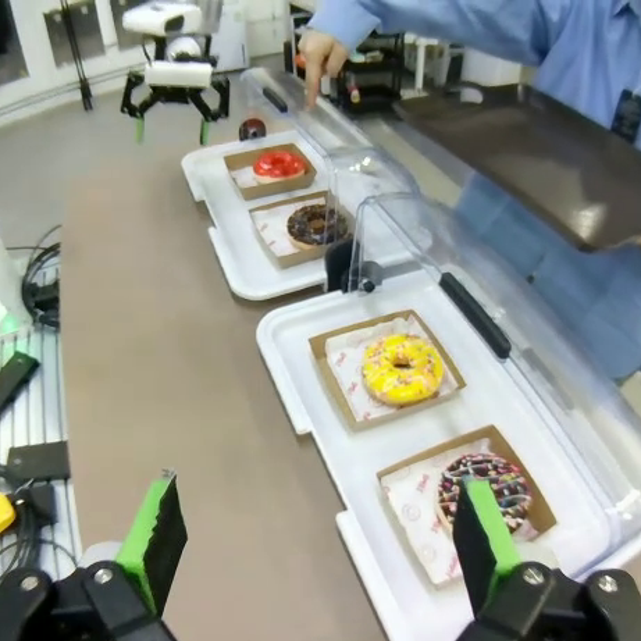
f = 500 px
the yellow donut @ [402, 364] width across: 9.0 centimetres
